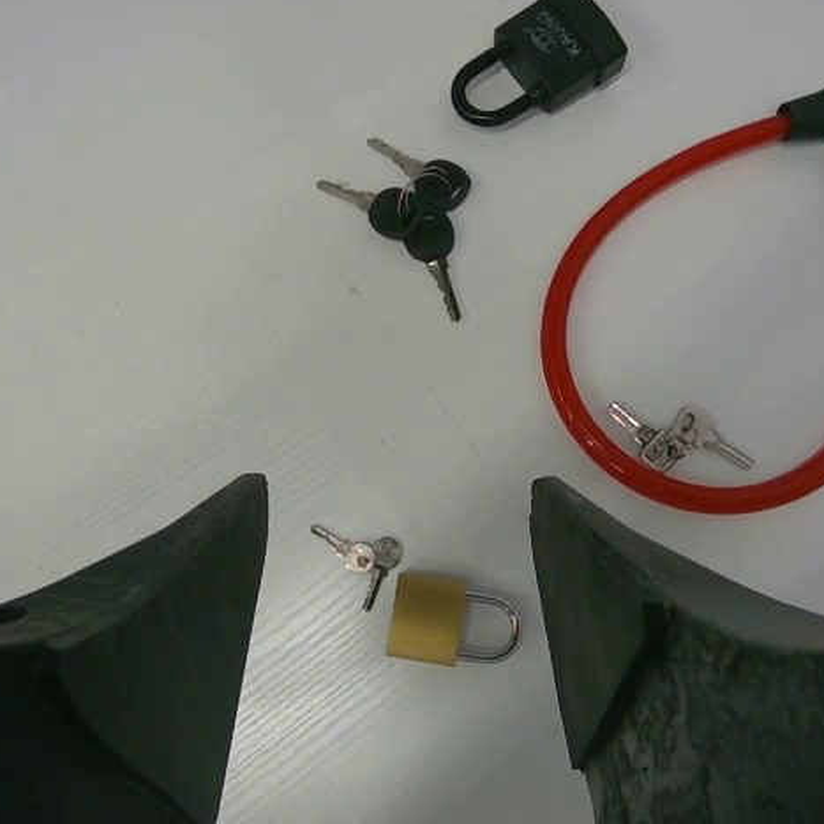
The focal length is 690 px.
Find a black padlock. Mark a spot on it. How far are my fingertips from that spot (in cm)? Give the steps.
Where the fingertips would meet: pixel (398, 495), depth ≈ 14.9 cm
Black padlock: pixel (561, 46), depth ≈ 35.3 cm
Forward = object depth − fingertip depth = 35.3 − 14.9 = 20.4 cm
Right of the fingertips ≈ 8.3 cm
Down from the fingertips ≈ -20.5 cm
Straight-line distance = √(forward² + right² + down²) = √(20.4² + 8.3² + (-20.5)²) = 30.1 cm
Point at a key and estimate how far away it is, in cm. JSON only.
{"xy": [440, 180], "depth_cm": 35.4}
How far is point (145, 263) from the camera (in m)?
0.36
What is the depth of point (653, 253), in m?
0.35
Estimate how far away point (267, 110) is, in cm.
38.3
